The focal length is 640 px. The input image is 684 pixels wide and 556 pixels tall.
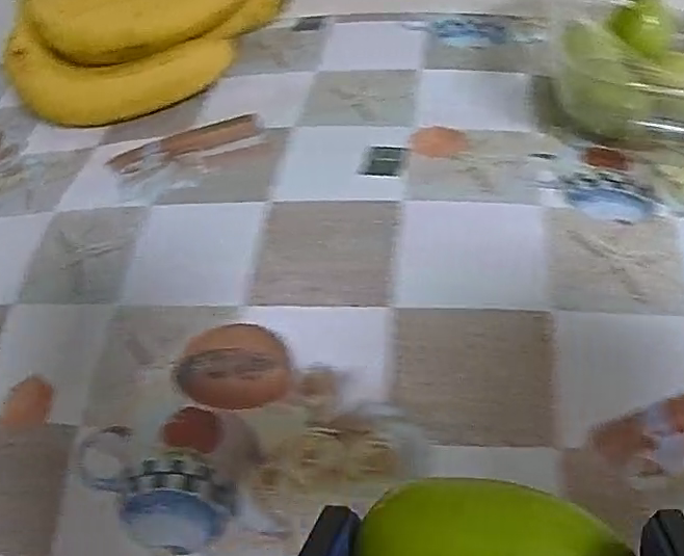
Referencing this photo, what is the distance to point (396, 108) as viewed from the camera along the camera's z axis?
1.182 ft

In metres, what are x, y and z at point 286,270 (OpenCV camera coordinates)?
(-0.026, -0.004, 0.293)

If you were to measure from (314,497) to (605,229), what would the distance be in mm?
181

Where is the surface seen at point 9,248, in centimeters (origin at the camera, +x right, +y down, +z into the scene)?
(-19.4, -2.1, 33.5)

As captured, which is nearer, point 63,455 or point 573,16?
point 63,455

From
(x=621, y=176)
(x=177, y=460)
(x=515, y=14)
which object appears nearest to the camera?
(x=177, y=460)

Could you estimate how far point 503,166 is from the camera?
12.53 inches

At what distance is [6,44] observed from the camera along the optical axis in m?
0.38

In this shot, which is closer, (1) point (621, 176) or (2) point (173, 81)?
(1) point (621, 176)

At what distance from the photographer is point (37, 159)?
38.5cm

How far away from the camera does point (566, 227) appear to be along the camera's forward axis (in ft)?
0.94

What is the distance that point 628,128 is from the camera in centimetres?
30.5

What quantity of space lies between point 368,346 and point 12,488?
0.17 m

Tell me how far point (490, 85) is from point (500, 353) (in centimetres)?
19.0

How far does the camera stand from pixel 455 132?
0.34 meters

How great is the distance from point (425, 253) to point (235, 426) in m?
0.11

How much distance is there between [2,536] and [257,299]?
0.16 metres

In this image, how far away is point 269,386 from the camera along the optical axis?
0.26 m

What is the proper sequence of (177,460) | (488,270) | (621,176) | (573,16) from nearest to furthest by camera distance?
(177,460)
(488,270)
(621,176)
(573,16)

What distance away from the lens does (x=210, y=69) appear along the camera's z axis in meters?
0.38

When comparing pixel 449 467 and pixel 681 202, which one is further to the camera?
pixel 681 202

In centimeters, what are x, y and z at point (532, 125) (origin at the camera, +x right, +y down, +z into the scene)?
(10.3, -8.7, 33.9)

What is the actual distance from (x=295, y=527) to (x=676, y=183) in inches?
9.93
